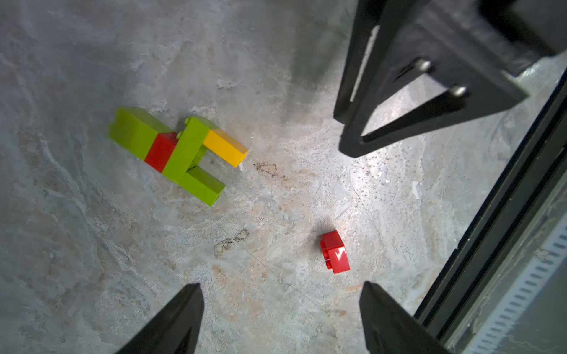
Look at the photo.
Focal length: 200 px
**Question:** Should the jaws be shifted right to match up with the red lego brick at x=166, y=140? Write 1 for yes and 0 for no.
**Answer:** 0

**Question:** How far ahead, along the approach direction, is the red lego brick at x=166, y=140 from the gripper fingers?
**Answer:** The approach-axis offset between the TCP and the red lego brick at x=166, y=140 is 12.6 centimeters.

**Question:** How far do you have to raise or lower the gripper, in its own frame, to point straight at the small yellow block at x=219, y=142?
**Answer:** For the arm to point straight at the small yellow block at x=219, y=142, its up/down shift in the gripper's own frame is 3.1 centimeters up.

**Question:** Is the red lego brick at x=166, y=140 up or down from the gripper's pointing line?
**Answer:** To aim directly at the red lego brick at x=166, y=140, the end effector must shift, in its own frame, up.

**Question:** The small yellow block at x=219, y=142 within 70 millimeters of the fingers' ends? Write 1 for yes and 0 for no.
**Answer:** 0

